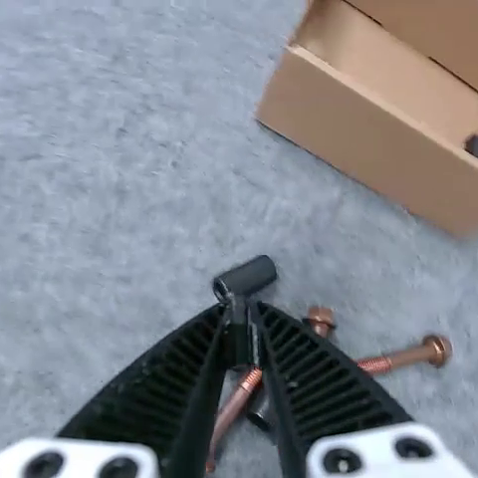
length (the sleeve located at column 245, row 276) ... 4 centimeters
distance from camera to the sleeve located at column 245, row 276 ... 25 centimeters
